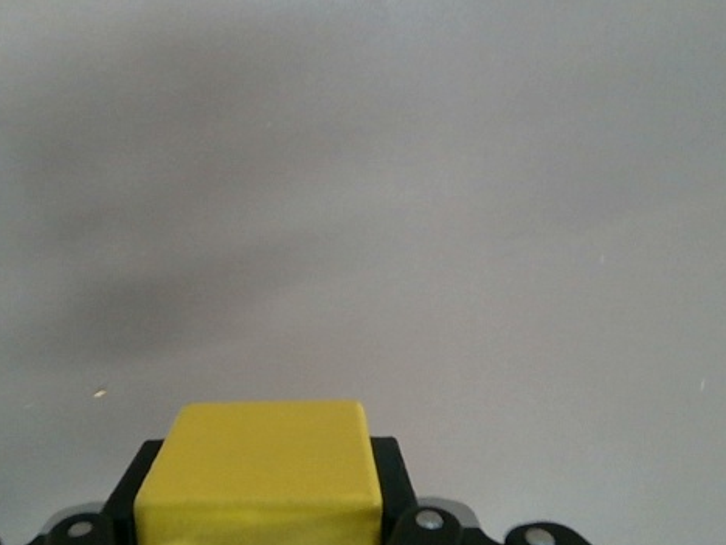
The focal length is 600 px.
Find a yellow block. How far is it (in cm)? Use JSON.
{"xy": [259, 505], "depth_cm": 11.8}
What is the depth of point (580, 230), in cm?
34.6
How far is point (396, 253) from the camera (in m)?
0.35
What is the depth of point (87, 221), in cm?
32.8
